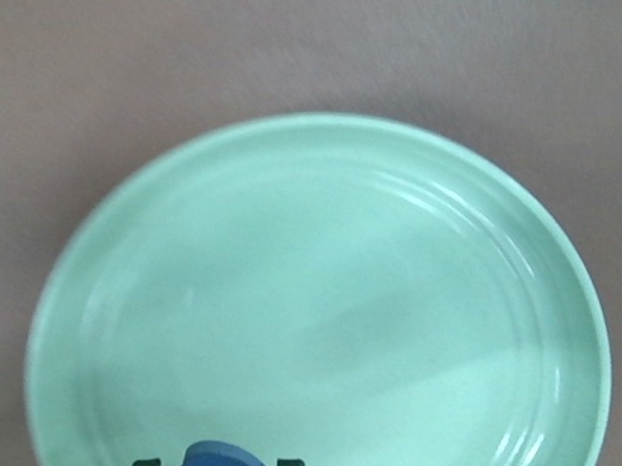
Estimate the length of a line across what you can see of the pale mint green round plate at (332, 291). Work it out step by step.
Real span ≈ 18.4 cm
Edge pixels: (45, 295), (609, 371)
Span in pixels = √((609 − 45)² + (371 − 295)²) = 569 px
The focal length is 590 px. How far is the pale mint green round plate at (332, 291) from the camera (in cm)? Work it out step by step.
Depth = focal length × real span / span in pixels = 590 × 18.4 / 569 = 19.1 cm
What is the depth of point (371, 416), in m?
0.22
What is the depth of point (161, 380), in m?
0.22
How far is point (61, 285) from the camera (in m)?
0.19
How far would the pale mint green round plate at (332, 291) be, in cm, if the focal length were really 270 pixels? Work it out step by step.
Depth = focal length × real span / span in pixels = 270 × 18.4 / 569 = 8.7 cm
